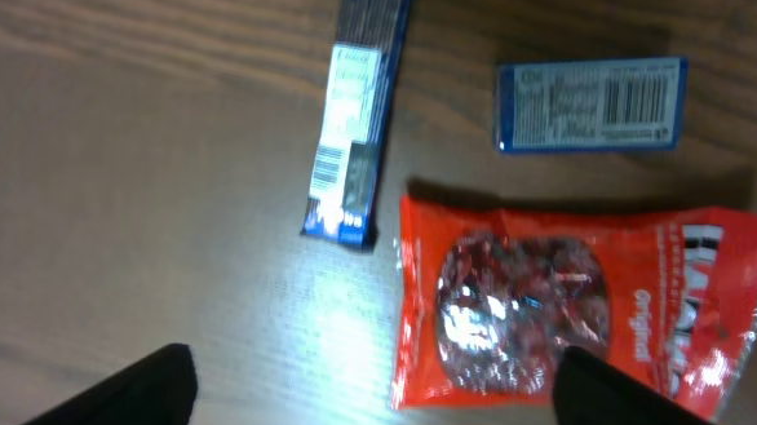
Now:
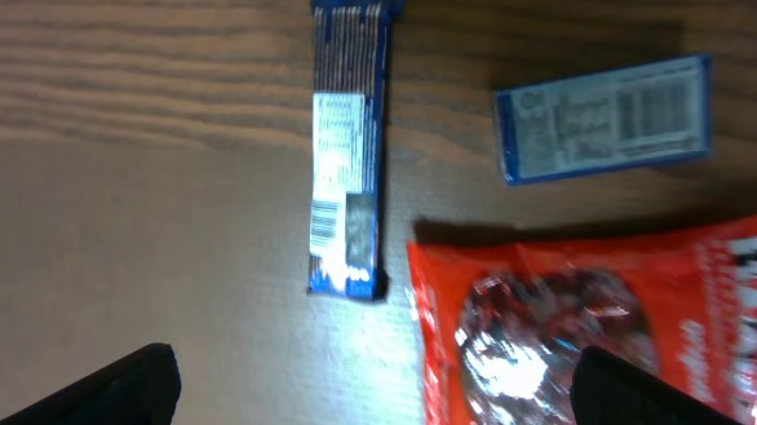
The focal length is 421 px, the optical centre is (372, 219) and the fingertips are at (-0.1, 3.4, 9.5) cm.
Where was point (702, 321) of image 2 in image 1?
[652, 292]
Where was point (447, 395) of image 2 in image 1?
[419, 343]
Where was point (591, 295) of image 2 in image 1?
[560, 260]
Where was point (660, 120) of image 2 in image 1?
[640, 110]
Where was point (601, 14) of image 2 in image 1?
[601, 11]
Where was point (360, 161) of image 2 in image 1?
[369, 114]
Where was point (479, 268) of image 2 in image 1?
[464, 226]
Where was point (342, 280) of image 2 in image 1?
[336, 225]
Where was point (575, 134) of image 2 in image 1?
[565, 113]
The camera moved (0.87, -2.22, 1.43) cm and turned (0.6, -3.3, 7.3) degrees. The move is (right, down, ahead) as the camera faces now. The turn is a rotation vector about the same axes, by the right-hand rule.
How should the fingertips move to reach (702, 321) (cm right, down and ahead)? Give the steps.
Same point in image 1: (652, 292)
Lens distortion: small
Without the rotation = (652, 292) rotated by (-0.6, 3.3, -7.3) degrees = (697, 260)
Shift in y = 260 - 321 = -61 px
Pixels from centre = 260 - 219 = 41 px
Depth = (focal length * move down - pixels from centre * move ahead) / shift = (421 * (-2.22) - 41 * 1.43) / (-61) = (-934.62 - 58.63) / (-61) = -993.25 / (-61) = 16.3 cm
Right of the camera ~ 13.0 cm
Down from the camera ~ 4.0 cm
From the fingertips = (right, down, depth) - fingertips = (13.0, 4.0, 16.3) - (-0.1, 3.4, 9.5) = (13.1, 0.6, 6.8) cm
Would the fingertips close on that exact spot? no
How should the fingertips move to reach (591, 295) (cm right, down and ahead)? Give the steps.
Same point in image 1: (560, 260)
Lens distortion: small
Without the rotation = (560, 260) rotated by (-0.6, 3.3, -7.3) degrees = (594, 239)
Shift in y = 239 - 295 = -56 px
Pixels from centre = 239 - 219 = 20 px
Depth = (focal length * move down - pixels from centre * move ahead) / shift = (421 * (-2.22) - 20 * 1.43) / (-56) = (-934.62 - 28.6) / (-56) = -963.22 / (-56) = 17.2 cm
Right of the camera = (x - centre x) * depth / focal length = (591 - 372) * 17.2 / 421 = 8.9 cm
Down from the camera = (y - centre y) * depth / focal length = (295 - 219) * 17.2 / 421 = 3.1 cm
From the fingertips = (right, down, depth) - fingertips = (8.9, 3.1, 17.2) - (-0.1, 3.4, 9.5) = (9.0, -0.3, 7.7) cm
Would the fingertips close on that exact spot? no
